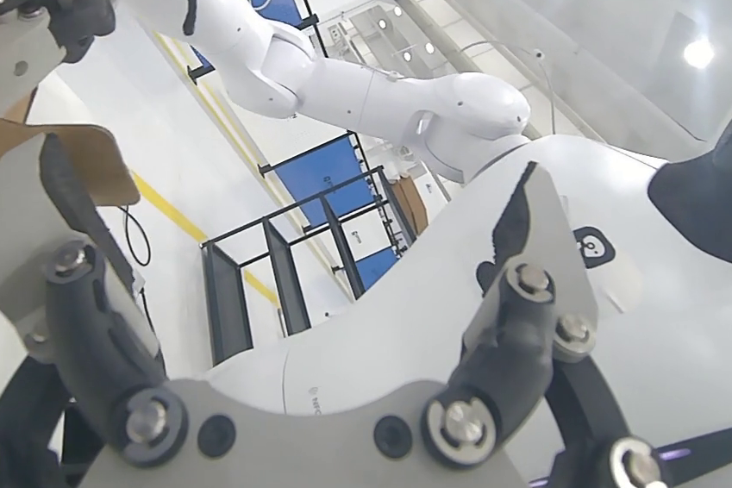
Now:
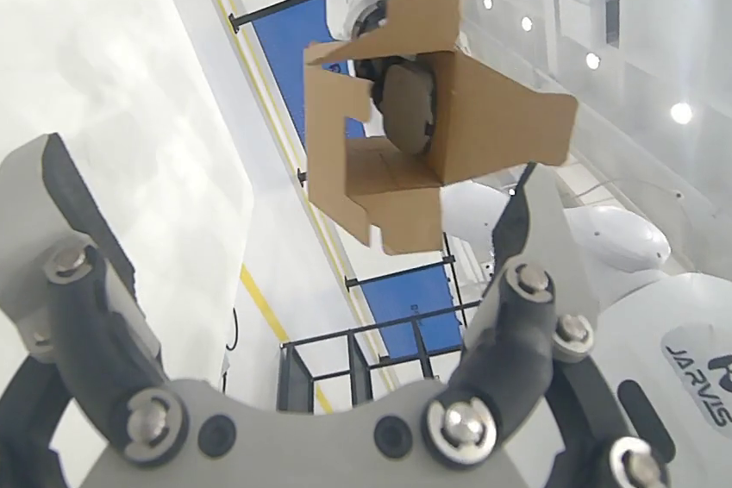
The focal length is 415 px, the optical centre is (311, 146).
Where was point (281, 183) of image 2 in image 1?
[170, 85]
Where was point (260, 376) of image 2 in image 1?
[184, 279]
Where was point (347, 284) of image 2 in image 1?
[261, 170]
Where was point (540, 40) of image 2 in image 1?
out of view
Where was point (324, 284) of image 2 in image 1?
[237, 177]
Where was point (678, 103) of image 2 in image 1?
out of view
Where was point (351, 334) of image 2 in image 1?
[268, 219]
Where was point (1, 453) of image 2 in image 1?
on the gripper
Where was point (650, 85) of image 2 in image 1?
out of view
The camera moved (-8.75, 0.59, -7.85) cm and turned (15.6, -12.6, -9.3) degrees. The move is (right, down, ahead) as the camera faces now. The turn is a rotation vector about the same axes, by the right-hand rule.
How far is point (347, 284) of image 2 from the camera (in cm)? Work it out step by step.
In image 1: (261, 170)
Lens distortion: small
Corrected for the turn = (261, 170) rotated by (-15.6, 12.6, 9.3) degrees = (340, 286)
Shift in x = 340 - 347 = -7 px, too small to triangulate
Depth: about 399.9 cm
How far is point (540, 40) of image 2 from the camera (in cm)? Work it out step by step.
In image 1: out of view, so can't triangulate
Depth: about 559.9 cm
